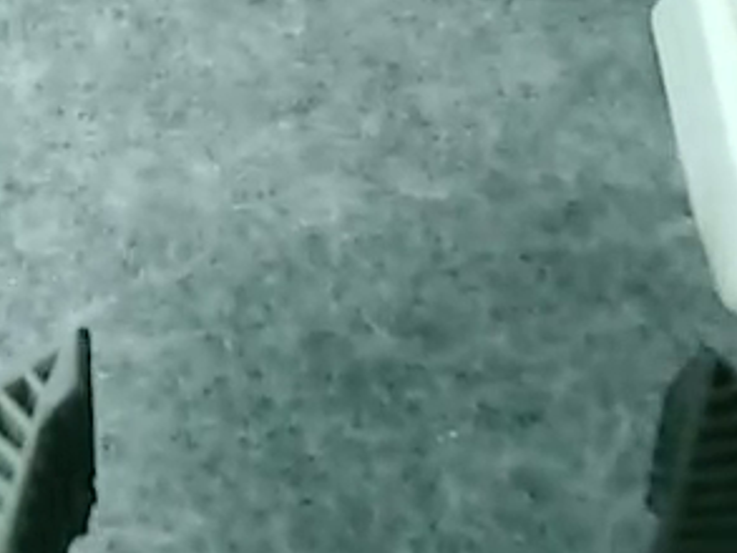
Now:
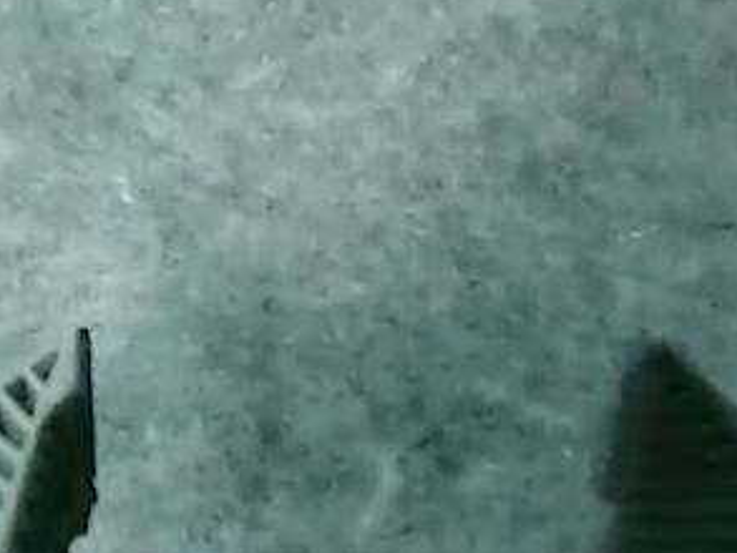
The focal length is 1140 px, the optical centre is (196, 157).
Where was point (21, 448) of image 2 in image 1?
on the gripper
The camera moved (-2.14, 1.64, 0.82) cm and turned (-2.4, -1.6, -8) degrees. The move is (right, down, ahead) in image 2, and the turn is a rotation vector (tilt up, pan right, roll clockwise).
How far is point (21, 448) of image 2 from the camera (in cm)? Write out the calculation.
In image 1: it moves with the camera, so can't triangulate
Depth ≈ 10.0 cm
